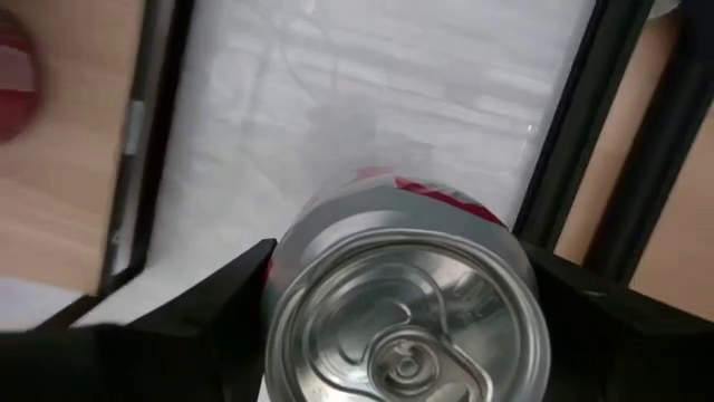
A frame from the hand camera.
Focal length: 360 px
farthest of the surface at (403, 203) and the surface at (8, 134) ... The surface at (8, 134).
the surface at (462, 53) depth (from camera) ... 22 cm.
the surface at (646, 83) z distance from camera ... 22 cm.
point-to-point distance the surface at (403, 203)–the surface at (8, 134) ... 20 cm.
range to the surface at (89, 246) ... 19 cm.
